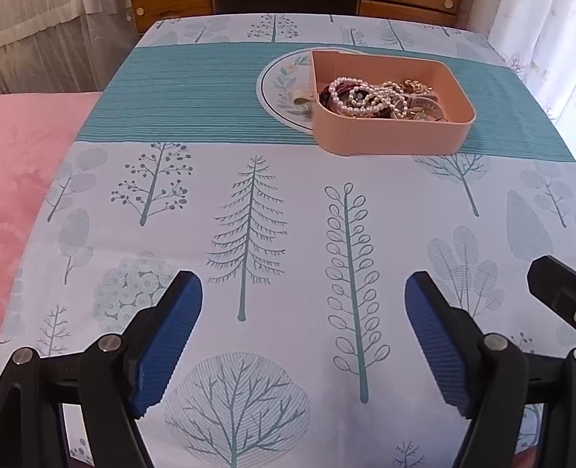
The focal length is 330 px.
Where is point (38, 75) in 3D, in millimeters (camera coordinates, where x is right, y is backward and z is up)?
(-1142, -1055, 646)

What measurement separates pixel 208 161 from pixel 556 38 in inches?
26.75

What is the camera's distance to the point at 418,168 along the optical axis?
0.318 m

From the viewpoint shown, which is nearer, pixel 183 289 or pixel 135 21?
pixel 183 289

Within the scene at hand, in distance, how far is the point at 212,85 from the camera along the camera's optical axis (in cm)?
39.1

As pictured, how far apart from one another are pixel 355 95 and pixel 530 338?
0.316 m

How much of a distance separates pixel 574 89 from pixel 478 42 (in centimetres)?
21.3

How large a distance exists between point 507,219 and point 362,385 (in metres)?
0.216

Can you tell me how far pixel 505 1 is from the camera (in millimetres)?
527

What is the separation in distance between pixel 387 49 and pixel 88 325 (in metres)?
0.531

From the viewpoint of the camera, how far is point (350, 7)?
878 millimetres

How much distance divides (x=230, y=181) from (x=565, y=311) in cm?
28.5

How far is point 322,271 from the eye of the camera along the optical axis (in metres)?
0.264

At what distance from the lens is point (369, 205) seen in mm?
295

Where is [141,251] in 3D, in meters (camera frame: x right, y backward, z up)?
(-0.127, -0.272, -0.018)

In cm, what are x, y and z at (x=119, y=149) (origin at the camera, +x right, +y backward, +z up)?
(-19.3, -33.6, 8.8)

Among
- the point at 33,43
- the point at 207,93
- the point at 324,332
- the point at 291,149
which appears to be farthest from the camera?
the point at 33,43

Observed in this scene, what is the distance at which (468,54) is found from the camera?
45.4 cm

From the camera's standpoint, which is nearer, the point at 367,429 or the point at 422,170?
the point at 367,429

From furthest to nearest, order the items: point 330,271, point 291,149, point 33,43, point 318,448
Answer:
point 33,43 → point 291,149 → point 330,271 → point 318,448

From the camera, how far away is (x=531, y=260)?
25.9 centimetres

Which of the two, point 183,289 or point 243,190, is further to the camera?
point 243,190

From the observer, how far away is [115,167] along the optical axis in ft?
1.055
